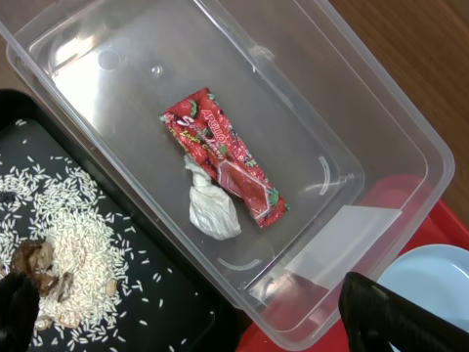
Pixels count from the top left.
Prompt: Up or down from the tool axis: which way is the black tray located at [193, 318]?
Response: Down.

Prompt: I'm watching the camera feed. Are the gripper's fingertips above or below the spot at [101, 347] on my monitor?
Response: Above.

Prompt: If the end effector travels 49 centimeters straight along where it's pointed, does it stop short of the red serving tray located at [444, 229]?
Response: No.

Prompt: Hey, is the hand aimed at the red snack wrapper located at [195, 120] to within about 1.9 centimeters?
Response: Yes.

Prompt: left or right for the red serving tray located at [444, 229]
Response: Right.

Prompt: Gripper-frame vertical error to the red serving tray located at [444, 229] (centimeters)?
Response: 12 centimeters down.

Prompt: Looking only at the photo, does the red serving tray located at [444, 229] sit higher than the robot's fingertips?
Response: Yes.

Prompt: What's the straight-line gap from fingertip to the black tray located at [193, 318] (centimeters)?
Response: 20 centimeters.

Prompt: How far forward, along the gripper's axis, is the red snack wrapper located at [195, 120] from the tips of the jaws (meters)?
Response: 0.20 meters.

